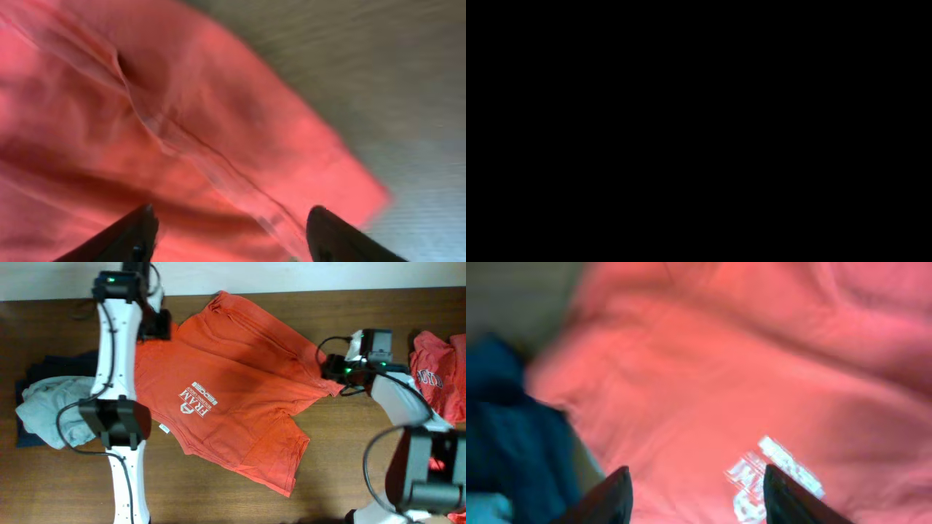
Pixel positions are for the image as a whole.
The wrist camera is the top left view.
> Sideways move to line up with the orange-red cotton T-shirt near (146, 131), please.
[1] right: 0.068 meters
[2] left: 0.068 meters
[2] left: 0.068 meters
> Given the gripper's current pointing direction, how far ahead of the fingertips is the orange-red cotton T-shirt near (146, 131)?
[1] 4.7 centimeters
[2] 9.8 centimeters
[2] 9.8 centimeters
